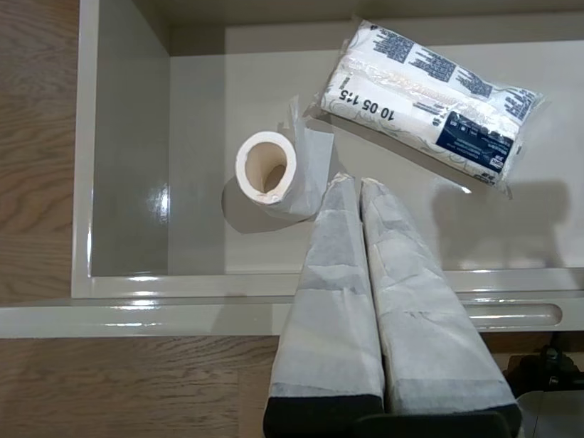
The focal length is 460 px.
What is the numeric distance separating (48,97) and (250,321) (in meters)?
0.928

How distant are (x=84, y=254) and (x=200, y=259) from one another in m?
0.160

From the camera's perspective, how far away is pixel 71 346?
2.992ft

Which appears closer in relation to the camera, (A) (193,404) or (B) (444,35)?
(B) (444,35)

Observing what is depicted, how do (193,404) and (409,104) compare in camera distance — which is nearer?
(409,104)

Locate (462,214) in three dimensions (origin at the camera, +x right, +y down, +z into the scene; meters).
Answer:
(0.179, -0.005, 0.480)

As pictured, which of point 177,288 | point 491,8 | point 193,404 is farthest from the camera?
point 193,404

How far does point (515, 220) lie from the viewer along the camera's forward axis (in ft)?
1.553

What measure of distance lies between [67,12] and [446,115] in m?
0.907

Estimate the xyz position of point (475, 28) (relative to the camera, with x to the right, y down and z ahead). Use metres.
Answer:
(0.202, -0.211, 0.499)

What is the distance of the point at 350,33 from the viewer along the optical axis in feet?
1.680

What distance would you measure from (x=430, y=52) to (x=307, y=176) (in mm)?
179

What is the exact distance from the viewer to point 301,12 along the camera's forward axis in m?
0.497

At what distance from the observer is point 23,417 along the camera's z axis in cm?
92.0

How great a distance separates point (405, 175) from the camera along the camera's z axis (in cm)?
49.1

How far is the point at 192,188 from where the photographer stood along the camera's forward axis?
19.95 inches

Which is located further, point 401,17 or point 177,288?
point 401,17

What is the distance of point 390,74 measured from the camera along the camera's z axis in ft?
1.499

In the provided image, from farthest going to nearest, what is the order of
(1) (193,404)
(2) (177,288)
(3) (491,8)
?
(1) (193,404) > (3) (491,8) > (2) (177,288)

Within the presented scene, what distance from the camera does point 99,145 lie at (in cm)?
36.2

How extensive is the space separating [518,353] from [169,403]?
2.147 feet

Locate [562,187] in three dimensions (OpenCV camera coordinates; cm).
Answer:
(28.5, -3.3, 47.3)

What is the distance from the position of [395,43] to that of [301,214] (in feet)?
0.657
